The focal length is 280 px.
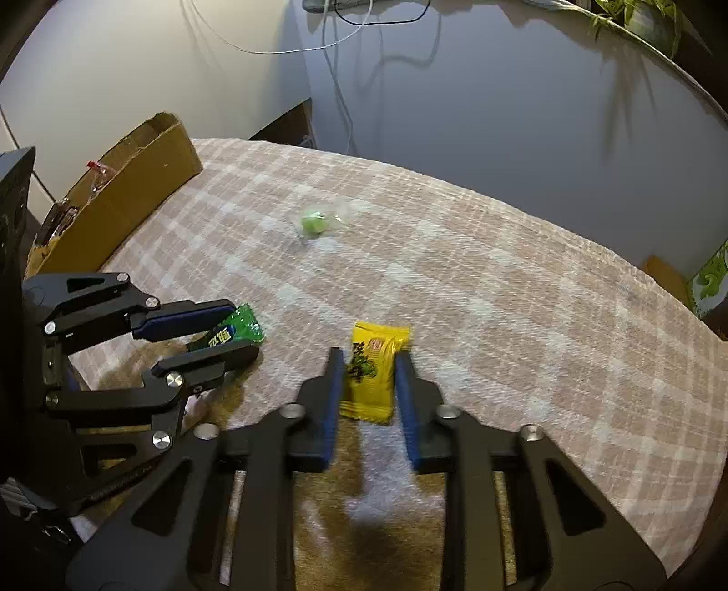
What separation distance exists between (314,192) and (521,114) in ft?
1.574

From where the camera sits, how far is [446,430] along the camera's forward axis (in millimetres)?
71

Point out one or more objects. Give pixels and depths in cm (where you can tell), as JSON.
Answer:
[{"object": "yellow snack packet", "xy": [372, 371], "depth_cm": 11.5}, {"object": "open cardboard box", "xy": [122, 191]}]

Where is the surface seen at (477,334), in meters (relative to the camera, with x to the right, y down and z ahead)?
(0.055, 0.024, 0.131)

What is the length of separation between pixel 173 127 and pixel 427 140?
0.542 m

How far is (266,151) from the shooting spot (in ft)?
0.779

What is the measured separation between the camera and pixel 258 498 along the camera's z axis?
0.044 meters

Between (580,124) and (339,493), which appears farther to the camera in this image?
(580,124)

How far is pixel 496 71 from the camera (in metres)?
0.360

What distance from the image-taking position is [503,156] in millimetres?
503

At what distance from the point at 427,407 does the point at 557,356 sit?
88 mm

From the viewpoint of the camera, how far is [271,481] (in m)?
0.049

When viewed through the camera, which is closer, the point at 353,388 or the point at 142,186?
the point at 353,388

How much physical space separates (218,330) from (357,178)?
0.143 m

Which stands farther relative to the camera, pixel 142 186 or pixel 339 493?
pixel 142 186

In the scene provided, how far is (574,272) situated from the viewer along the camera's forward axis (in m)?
0.141

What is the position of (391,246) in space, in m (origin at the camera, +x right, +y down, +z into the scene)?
(0.015, -0.024, 0.163)

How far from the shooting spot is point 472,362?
0.124 metres
